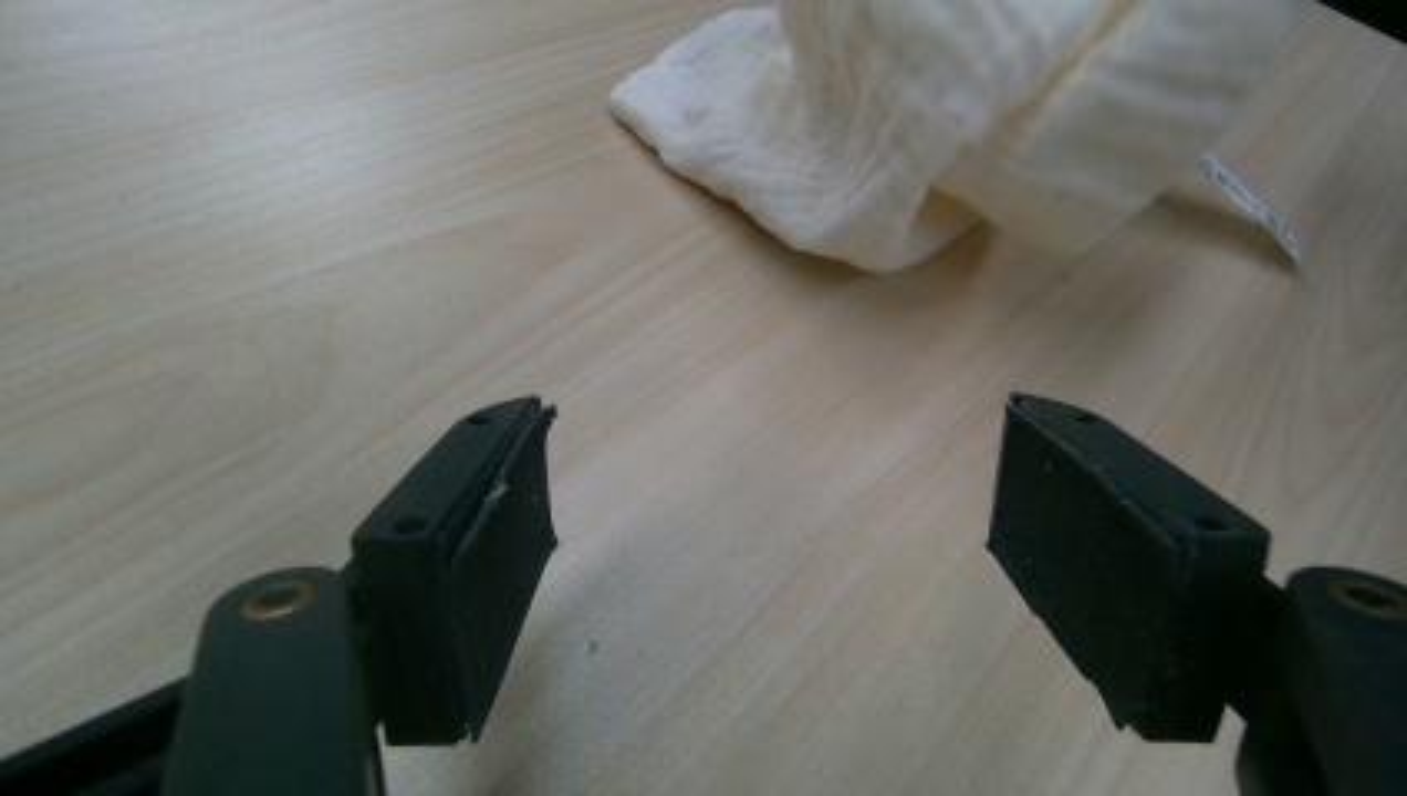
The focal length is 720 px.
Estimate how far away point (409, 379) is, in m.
0.149
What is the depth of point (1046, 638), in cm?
14.1
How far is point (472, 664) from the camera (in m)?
0.071
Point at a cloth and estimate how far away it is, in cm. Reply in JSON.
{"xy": [897, 134], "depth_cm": 16.0}
